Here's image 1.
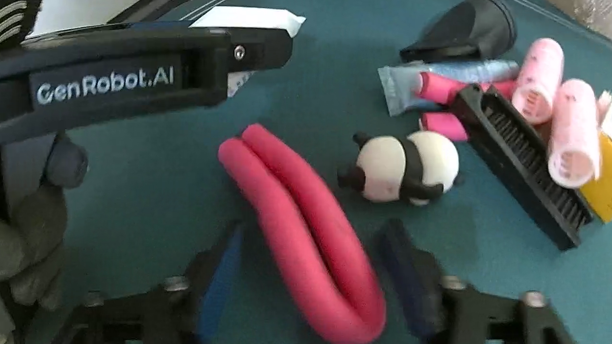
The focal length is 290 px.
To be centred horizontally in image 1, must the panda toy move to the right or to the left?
left
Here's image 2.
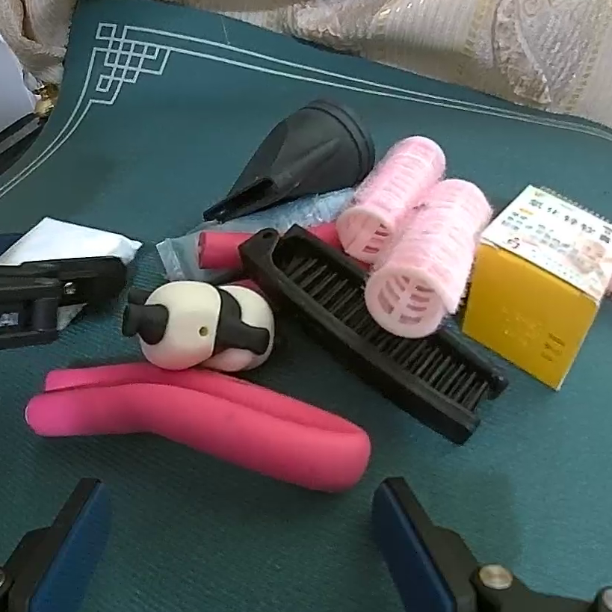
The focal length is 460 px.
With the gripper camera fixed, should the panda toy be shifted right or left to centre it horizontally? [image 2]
right
